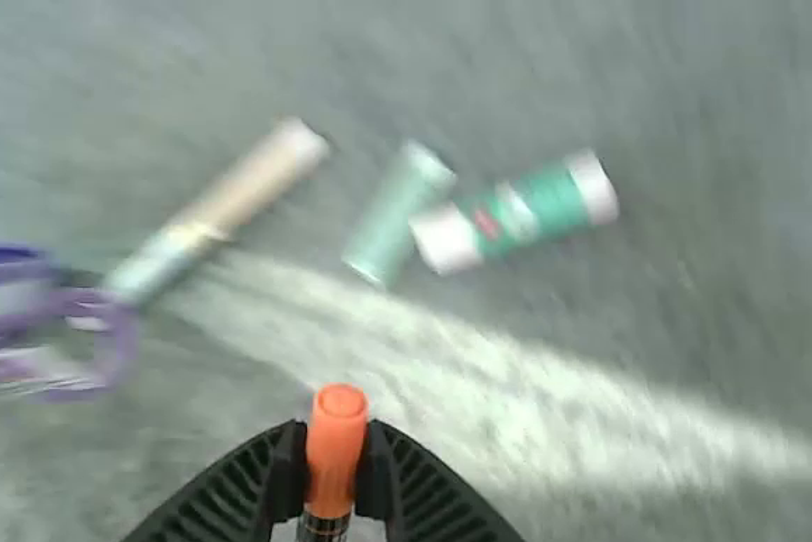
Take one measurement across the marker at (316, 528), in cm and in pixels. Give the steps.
Real span ≈ 1.0 cm
Edge pixels: (297, 525), (345, 534)
Apparent span = √((345 − 297)² + (534 − 525)²) = 49 px
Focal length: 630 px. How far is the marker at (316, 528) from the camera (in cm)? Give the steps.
Distance from the camera = focal length × real span ÷ apparent span = 630 × 1.0 ÷ 49 = 12.9 cm
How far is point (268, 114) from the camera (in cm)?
30.0
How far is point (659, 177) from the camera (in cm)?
27.2
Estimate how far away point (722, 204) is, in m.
0.267
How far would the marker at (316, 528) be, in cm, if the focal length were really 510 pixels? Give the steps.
Distance from the camera = focal length × real span ÷ apparent span = 510 × 1.0 ÷ 49 = 10.4 cm
